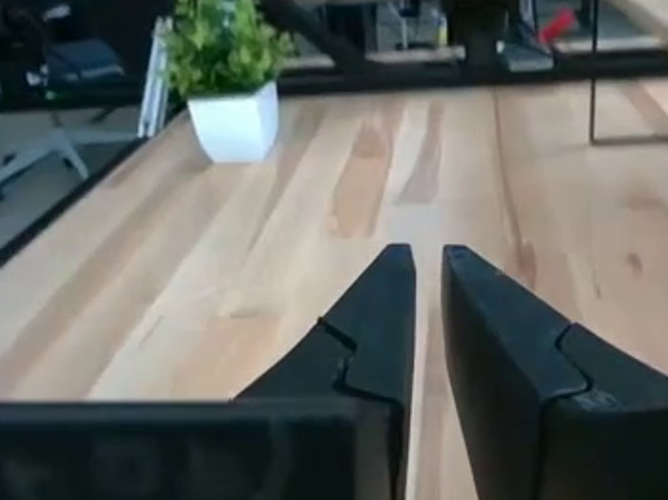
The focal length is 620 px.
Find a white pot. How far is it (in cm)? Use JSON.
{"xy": [233, 119], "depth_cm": 56.8}
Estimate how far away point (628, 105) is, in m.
0.635
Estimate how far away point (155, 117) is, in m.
0.699
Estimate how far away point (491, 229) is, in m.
0.442
